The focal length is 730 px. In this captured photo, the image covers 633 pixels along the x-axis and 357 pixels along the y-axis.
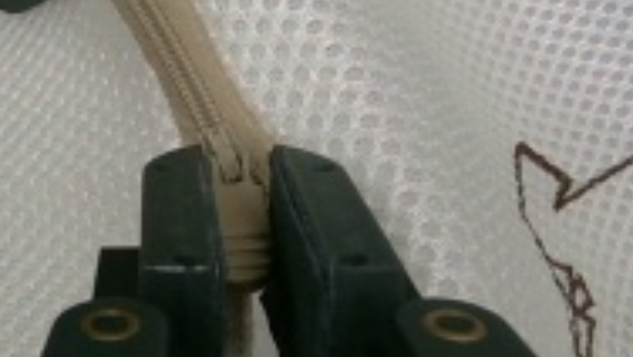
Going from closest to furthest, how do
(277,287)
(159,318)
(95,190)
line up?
(159,318)
(277,287)
(95,190)

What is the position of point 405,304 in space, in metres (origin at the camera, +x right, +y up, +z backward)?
(0.008, -0.012, -0.075)

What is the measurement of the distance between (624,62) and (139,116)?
119 mm

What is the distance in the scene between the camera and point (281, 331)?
8.9cm

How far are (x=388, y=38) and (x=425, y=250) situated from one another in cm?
3.6

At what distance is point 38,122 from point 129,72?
25 millimetres

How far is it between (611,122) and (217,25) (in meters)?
0.109

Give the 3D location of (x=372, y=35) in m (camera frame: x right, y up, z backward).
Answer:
(0.008, 0.022, -0.113)

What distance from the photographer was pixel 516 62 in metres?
0.183

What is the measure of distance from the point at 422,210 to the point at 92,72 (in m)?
0.068

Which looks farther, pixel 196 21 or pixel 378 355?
pixel 196 21

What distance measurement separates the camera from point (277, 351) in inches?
3.53

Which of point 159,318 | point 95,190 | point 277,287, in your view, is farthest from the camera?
point 95,190

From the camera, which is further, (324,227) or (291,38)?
(291,38)

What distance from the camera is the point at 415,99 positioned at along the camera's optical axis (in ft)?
0.373

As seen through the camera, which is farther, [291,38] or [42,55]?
[42,55]

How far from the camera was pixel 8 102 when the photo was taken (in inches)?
5.70

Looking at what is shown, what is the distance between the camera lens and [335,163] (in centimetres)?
9.6

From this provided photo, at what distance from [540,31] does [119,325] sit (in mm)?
146

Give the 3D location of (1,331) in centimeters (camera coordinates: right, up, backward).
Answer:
(-5.6, -2.8, -12.5)

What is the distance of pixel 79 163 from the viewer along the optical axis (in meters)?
0.128

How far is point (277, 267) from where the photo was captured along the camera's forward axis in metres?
0.090

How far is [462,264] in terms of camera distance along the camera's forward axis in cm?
10.3
